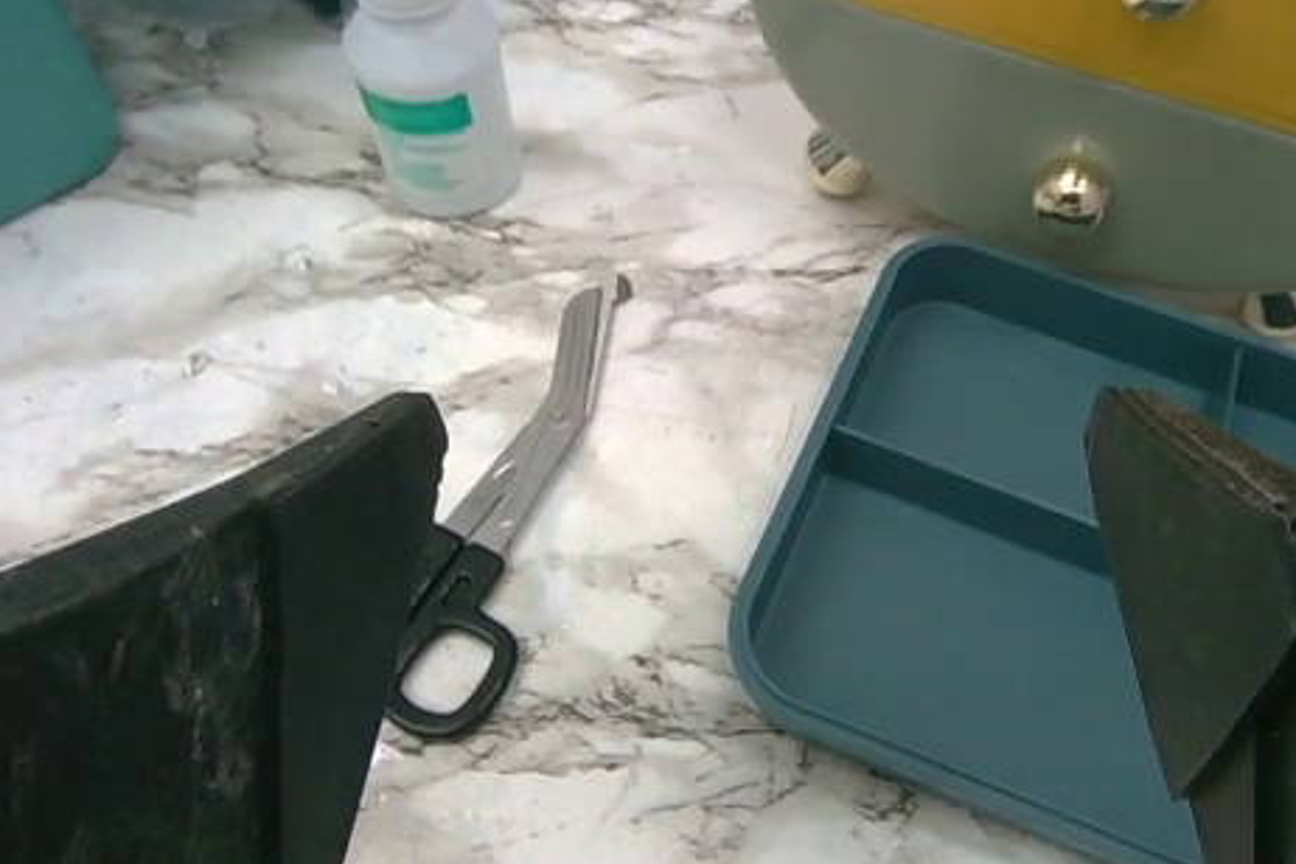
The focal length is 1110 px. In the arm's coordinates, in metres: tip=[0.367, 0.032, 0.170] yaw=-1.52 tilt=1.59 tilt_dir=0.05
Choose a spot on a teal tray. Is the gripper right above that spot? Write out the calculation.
Teal tray: pixel (929, 632)
Going straight down, the gripper lands at: (731, 768)
Gap right in the image ≈ 0.052 m
Gap up in the image ≈ 0.035 m
Image right, in the arm's axes = (cos(yaw), sin(yaw)) = (cos(-1.52), sin(-1.52)) = (0.051, -0.999)
Image up, in the arm's axes = (-sin(yaw), cos(yaw)) = (0.999, 0.051)
Move = gap right × image right + gap up × image up = 0.052 × (0.051, -0.999) + 0.035 × (0.999, 0.051) = (0.038, -0.050) m
New position = tip + move = (0.367, 0.032) + (0.038, -0.050) = (0.405, -0.018) m
Length of the move = √(0.038² + (-0.050)²) = 0.063 m
Lined up (within 0.02 m)? 0.063 ≥ 0.02, so no
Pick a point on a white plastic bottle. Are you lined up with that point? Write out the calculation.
White plastic bottle: pixel (419, 43)
Going straight down, the gripper lands at: (731, 768)
Gap right in the image ≈ -0.097 m
Gap up in the image ≈ 0.174 m
Image right, in the arm's axes = (cos(yaw), sin(yaw)) = (cos(-1.52), sin(-1.52)) = (0.051, -0.999)
Image up, in the arm's axes = (-sin(yaw), cos(yaw)) = (0.999, 0.051)
Move = gap right × image right + gap up × image up = -0.097 × (0.051, -0.999) + 0.174 × (0.999, 0.051) = (0.169, 0.106) m
New position = tip + move = (0.367, 0.032) + (0.169, 0.106) = (0.536, 0.138) m
Length of the move = √(0.169² + 0.106²) = 0.199 m
Lined up (within 0.02 m)? 0.199 ≥ 0.02, so no
